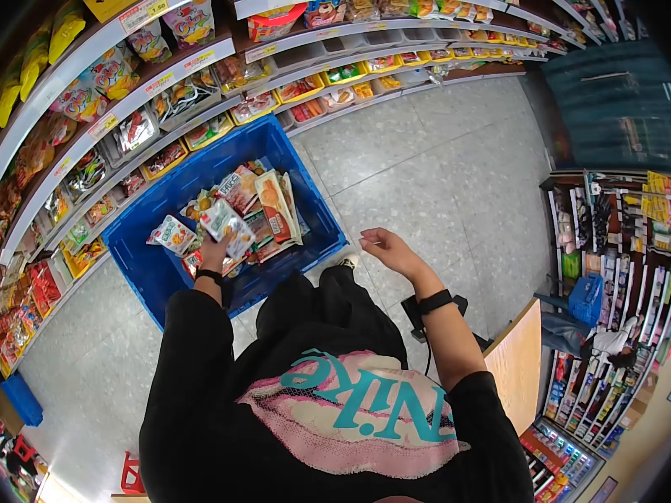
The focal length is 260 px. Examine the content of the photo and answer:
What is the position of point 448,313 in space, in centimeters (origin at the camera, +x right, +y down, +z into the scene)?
(19.3, 10.4, 39.8)

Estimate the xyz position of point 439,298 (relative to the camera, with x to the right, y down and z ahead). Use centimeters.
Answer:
(18.5, 8.1, 42.3)

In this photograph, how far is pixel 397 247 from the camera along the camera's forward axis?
0.479m

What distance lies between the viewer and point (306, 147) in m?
1.320

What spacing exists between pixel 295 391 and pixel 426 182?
1.524 m

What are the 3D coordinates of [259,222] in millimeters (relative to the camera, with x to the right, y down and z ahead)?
(-241, -94, 793)

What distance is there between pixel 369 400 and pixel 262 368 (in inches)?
4.99

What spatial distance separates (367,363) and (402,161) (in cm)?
136.6

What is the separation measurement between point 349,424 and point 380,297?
4.512ft

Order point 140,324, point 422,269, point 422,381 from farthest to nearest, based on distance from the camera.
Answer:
point 140,324 → point 422,269 → point 422,381

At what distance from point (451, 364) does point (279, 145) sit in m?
0.654

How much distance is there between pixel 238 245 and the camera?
0.681 metres

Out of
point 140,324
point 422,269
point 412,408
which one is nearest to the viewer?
point 412,408

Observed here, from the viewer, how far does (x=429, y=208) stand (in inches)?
60.65

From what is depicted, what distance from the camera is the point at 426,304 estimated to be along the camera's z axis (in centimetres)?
44.4

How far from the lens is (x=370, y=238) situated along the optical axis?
1.829ft

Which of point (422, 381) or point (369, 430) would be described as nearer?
point (369, 430)

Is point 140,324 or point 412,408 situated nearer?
point 412,408

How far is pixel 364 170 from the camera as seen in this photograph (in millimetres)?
1407

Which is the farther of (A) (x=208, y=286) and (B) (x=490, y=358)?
(B) (x=490, y=358)

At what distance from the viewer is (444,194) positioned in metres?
1.556

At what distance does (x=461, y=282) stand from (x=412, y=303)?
1462 mm

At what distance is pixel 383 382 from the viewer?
0.909ft
